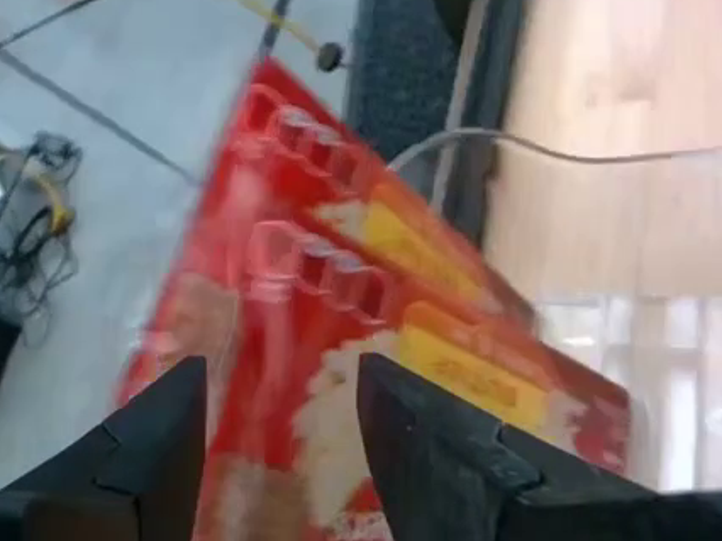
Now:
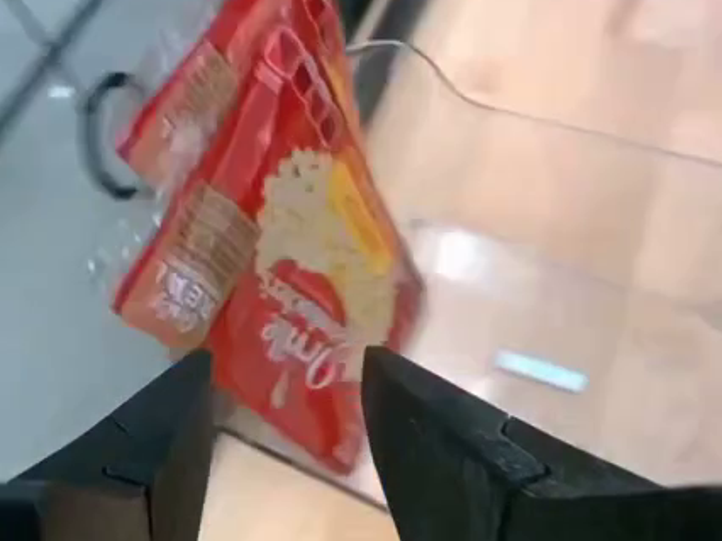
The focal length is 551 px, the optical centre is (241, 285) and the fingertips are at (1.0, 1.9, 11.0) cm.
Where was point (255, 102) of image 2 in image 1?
[261, 325]
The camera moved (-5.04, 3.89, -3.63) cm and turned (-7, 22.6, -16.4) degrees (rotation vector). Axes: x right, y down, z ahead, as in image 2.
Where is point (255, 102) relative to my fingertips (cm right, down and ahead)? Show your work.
Same point in image 1: (261, 325)
Lens distortion: small
Without the rotation = (261, 325) rotated by (7, -22.6, 16.4) degrees = (35, 230)
Parallax in x = 35 - 255 = -220 px
Pixels from centre = 35 - 241 = -206 px
Depth = (focal length * move right - pixels from centre * move ahead) / parallax = (551 * (-5.04) - (-206) * (-3.63)) / (-220) = (-2777.04 - 747.78) / (-220) = -3524.82 / (-220) = 16.0 cm
Right of the camera = (x - centre x) * depth / focal length = (255 - 241) * 16.0 / 551 = 0.4 cm
Down from the camera = (y - centre y) * depth / focal length = (102 - 285) * 16.0 / 551 = -5.3 cm
Offset = (right, down, depth) - fingertips = (0.4, -5.3, 16.0) - (1.0, 1.9, 11.0) = (-0.6, -7.2, 5.0) cm
Would the fingertips close on that exact spot? no
